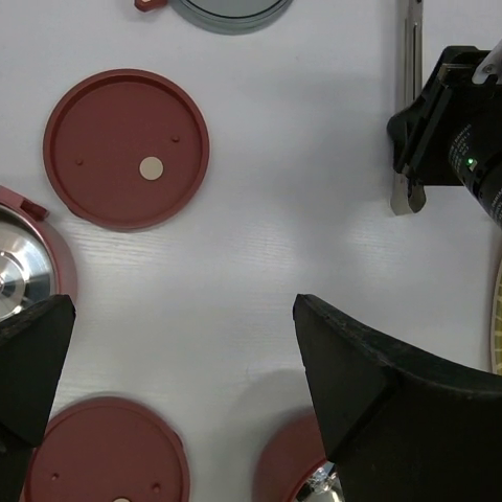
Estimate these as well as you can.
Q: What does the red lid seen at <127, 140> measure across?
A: around 14.3 cm
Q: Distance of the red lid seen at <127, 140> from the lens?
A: around 36.7 cm
